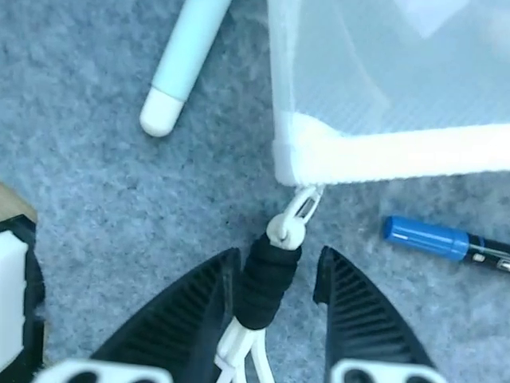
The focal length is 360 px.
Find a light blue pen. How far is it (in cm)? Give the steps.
Location: (187, 56)
Edge pixels: (162, 55), (199, 72)
Apparent size = sqrt((199 - 162)^2 + (72 - 55)^2) = 41 px
Physical size: about 1.2 cm
Depth = focal length * physical size / apparent size = 360 * 1.2 / 41 = 10.5 cm
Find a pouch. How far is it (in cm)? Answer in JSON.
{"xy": [382, 103], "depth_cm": 11.9}
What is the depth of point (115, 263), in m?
0.140
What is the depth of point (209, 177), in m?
0.129
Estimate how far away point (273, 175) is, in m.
0.128
